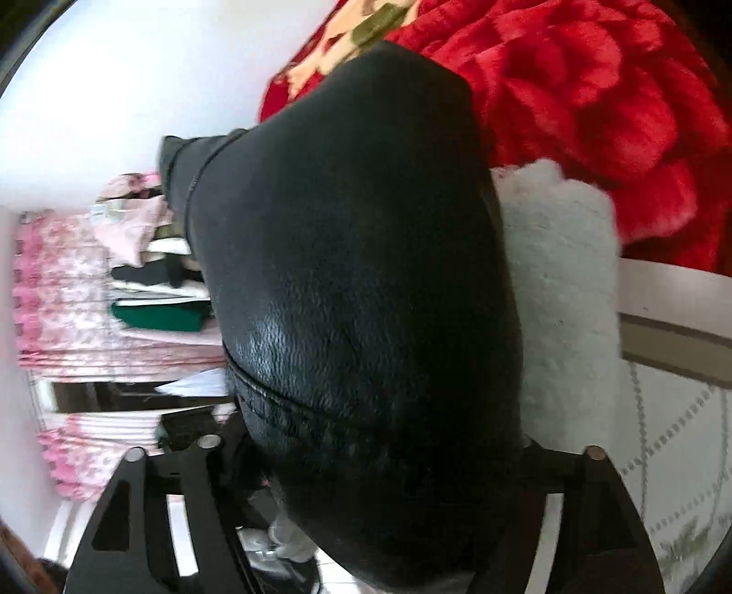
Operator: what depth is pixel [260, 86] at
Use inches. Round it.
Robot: Along the camera's viewing axis, pixel [260, 86] is 32 in out.
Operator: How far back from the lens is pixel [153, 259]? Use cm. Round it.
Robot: The depth of pixel [153, 259] is 136 cm.
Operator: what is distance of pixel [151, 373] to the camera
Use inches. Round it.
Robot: In this image, the depth of pixel [151, 373] is roughly 71 in.
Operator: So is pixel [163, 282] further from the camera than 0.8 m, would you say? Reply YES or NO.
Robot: YES
